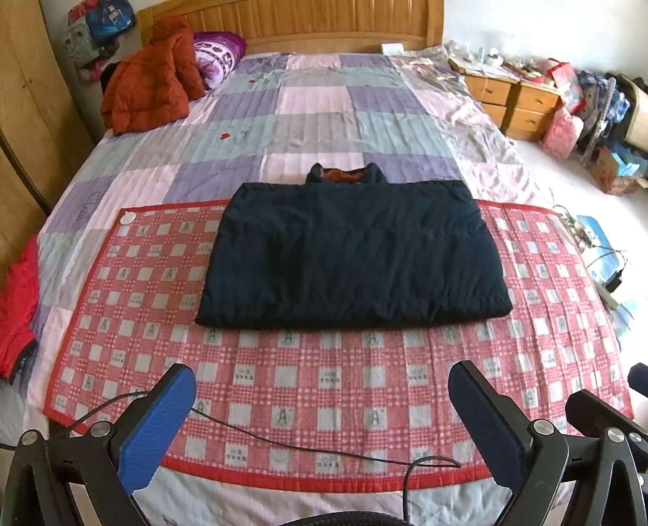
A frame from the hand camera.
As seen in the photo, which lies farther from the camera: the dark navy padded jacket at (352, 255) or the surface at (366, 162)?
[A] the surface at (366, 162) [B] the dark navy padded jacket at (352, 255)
[A]
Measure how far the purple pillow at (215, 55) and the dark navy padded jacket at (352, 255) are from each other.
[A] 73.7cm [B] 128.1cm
[B]
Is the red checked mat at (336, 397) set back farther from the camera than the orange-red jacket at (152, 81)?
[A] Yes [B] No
[B]
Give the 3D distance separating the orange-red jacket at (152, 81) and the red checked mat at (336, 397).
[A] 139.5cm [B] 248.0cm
[A]
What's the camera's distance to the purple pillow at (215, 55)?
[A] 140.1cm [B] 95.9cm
[B]
